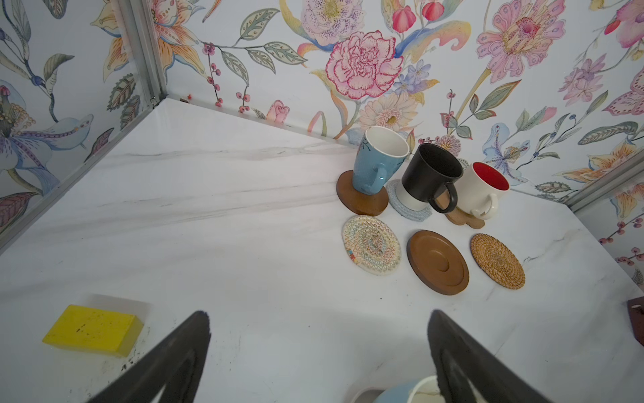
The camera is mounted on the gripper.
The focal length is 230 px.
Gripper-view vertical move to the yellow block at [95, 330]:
Down.
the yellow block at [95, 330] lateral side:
Left.
